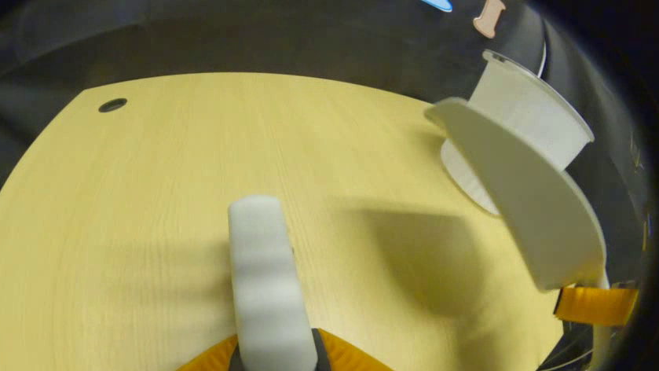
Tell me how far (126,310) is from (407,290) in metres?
0.284

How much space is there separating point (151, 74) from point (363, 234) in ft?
1.967

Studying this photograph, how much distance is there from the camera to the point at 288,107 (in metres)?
0.449

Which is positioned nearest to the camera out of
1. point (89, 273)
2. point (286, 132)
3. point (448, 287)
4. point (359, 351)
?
point (359, 351)

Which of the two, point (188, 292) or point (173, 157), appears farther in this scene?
point (173, 157)

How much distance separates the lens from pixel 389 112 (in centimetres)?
56.9

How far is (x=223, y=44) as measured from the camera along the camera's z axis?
0.447m

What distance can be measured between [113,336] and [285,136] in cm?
36.4

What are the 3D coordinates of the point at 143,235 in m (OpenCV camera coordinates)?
(-0.185, 0.051, 0.196)

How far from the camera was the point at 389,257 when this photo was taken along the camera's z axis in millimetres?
269

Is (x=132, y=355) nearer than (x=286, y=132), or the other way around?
(x=132, y=355)

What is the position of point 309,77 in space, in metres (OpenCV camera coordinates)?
(-0.035, -0.320, 0.598)

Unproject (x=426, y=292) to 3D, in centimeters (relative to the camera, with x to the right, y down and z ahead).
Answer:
(11.8, 13.0, 24.9)

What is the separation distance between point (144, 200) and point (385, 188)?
0.314m

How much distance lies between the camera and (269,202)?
155mm

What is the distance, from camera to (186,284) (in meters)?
0.177

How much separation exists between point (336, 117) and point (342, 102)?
0.088 m

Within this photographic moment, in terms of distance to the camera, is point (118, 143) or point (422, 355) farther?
point (118, 143)

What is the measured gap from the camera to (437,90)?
719mm

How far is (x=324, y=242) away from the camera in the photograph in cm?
25.8

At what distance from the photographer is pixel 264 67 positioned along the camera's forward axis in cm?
53.8

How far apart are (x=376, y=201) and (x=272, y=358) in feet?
0.871

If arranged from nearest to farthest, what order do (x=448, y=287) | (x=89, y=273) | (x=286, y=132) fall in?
(x=89, y=273) → (x=448, y=287) → (x=286, y=132)
